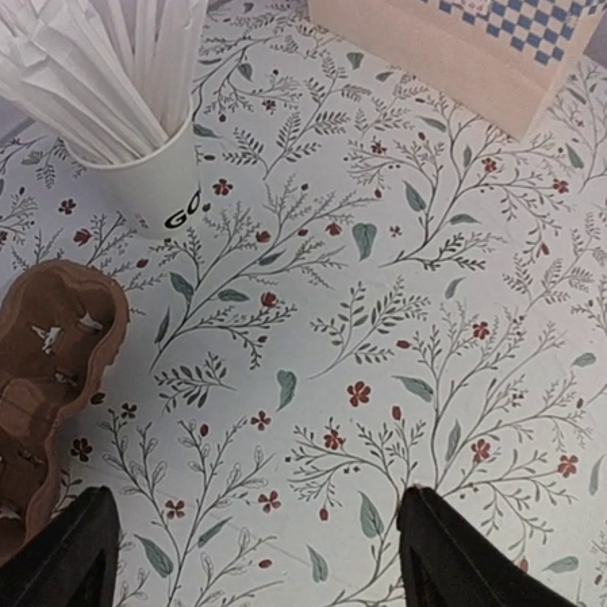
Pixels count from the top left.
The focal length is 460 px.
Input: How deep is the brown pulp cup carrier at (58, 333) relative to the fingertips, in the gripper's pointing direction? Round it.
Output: ~0.22 metres
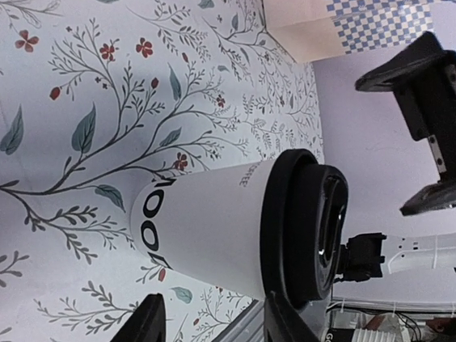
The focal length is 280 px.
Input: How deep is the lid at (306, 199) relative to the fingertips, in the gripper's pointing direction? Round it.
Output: ~0.03 metres
